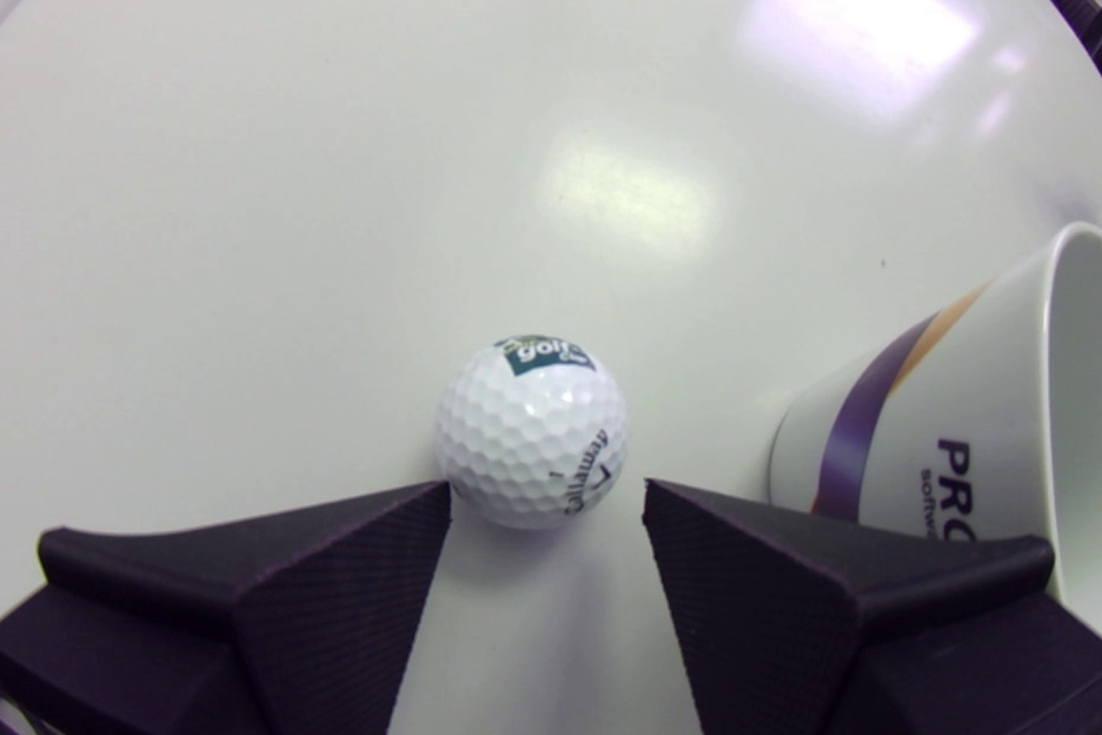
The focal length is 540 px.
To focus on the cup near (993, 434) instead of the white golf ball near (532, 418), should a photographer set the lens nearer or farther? nearer
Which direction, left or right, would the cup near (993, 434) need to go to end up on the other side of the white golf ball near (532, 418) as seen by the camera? left
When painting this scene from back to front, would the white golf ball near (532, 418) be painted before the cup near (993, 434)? yes
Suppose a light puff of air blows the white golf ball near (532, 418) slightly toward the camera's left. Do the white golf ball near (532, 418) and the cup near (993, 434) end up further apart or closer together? further apart
